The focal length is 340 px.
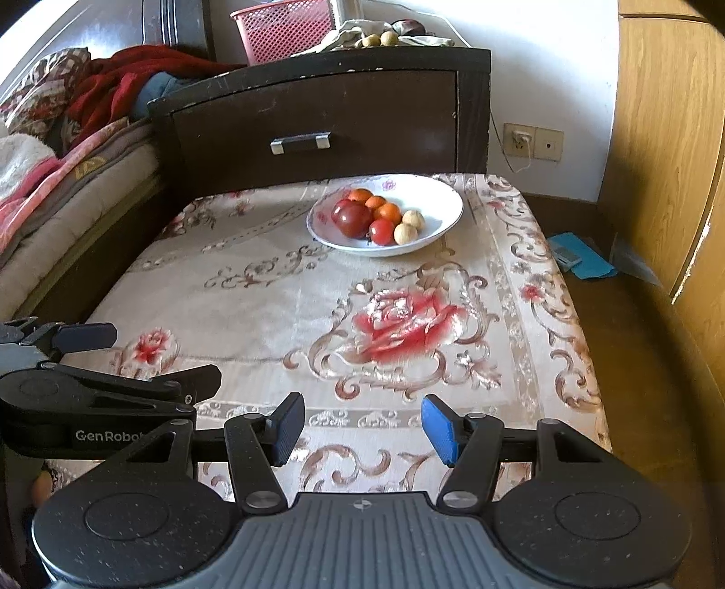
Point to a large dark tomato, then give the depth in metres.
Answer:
(353, 219), 0.360 metres

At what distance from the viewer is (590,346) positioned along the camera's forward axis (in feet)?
1.870

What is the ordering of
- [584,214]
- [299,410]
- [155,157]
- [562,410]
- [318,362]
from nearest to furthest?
[299,410]
[562,410]
[318,362]
[155,157]
[584,214]

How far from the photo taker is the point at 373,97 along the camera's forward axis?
1.289 feet

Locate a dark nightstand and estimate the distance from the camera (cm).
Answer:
(316, 113), 41.9 cm

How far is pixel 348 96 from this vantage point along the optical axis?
1.298 feet

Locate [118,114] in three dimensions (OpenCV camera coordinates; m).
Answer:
(-0.445, -0.370, 0.398)

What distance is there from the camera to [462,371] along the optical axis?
0.249m

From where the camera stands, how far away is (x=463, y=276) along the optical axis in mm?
325

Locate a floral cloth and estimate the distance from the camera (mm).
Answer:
[281,299], 342 mm

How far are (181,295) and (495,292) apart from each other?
1.159 feet

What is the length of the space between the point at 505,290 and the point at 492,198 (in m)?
0.194

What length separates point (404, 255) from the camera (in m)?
0.362

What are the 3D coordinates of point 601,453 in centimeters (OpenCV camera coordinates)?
(5.8, 3.3, 6.2)

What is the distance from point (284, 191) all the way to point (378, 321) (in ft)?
1.036

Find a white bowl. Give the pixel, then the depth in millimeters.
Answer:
[447, 197], 386 millimeters

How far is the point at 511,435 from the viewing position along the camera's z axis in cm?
8.5

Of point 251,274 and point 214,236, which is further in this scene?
point 214,236

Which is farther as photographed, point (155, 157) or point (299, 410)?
point (155, 157)

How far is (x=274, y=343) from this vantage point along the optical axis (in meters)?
0.299

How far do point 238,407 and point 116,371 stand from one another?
17.2cm
